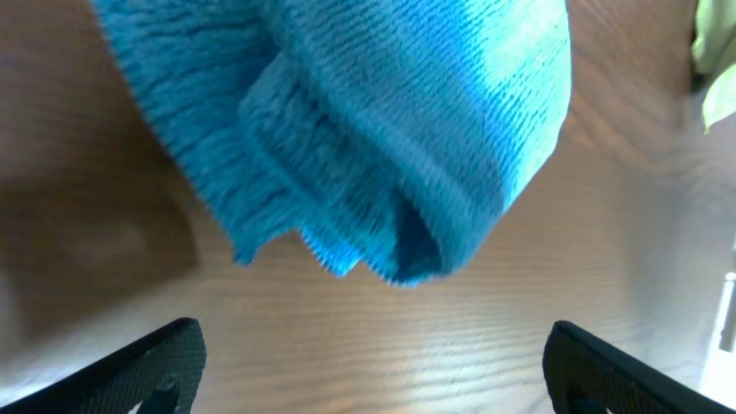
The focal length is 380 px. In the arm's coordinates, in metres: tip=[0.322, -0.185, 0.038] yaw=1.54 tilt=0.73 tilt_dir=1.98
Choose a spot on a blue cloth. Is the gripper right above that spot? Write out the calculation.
Blue cloth: at (353, 116)
Going straight down, the gripper lands at: (281, 283)
Offset right in the image ~ -0.001 m
Offset up in the image ~ 0.056 m
Image right, in the arm's axes = (cos(yaw), sin(yaw)) = (cos(1.54), sin(1.54)) = (0.031, 1.000)
Image up, in the arm's axes = (-sin(yaw), cos(yaw)) = (-1.000, 0.031)
Move = offset right * image right + offset up * image up = -0.001 * (0.031, 1.000) + 0.056 * (-1.000, 0.031) = (-0.056, 0.001) m
Goal = tip + move = (0.322, -0.185) + (-0.056, 0.001) = (0.266, -0.184) m
Length of the move = sqrt((-0.056)**2 + 0.001**2) = 0.056 m
Lined up (within 0.02 m)? 0.056 >= 0.02, so no
